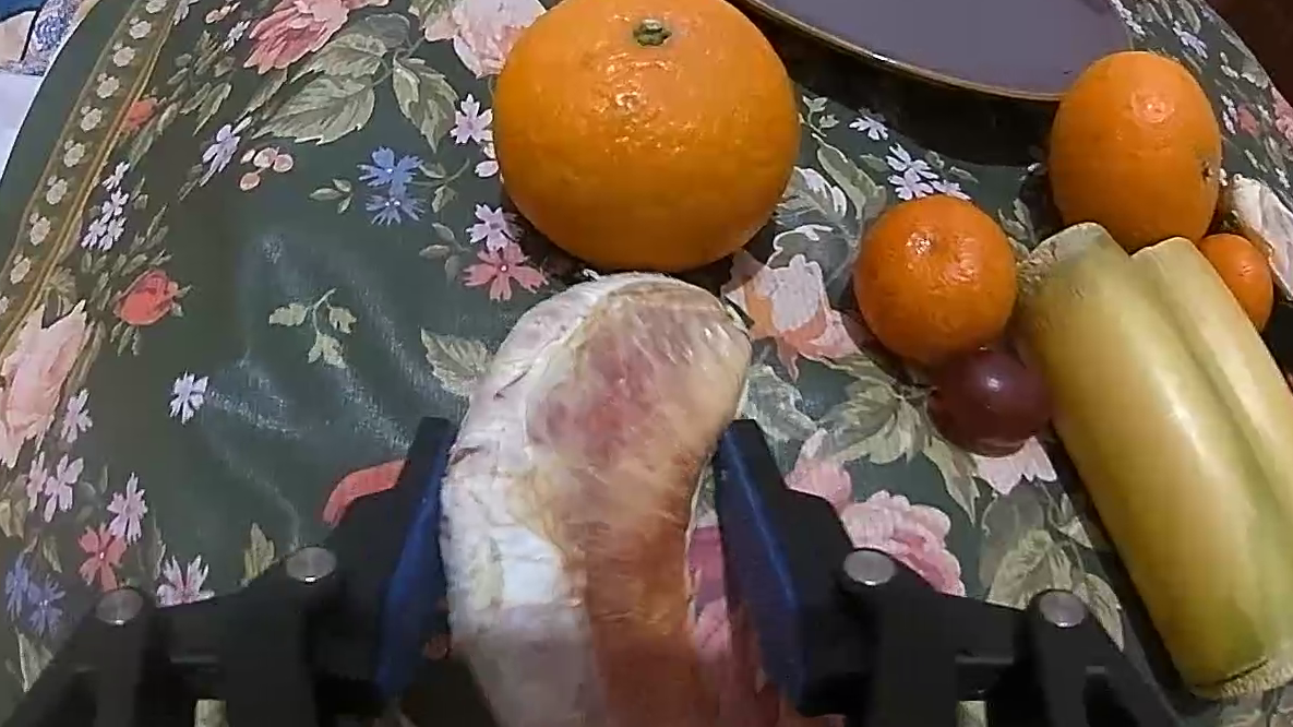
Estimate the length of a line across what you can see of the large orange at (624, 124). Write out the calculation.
Actual size ≈ 6.2 cm
Edges: (493, 124), (798, 124)
Apparent size = 798 - 493 = 305 px
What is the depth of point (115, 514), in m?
0.11
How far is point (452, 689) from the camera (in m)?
0.09
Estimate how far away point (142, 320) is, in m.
0.13
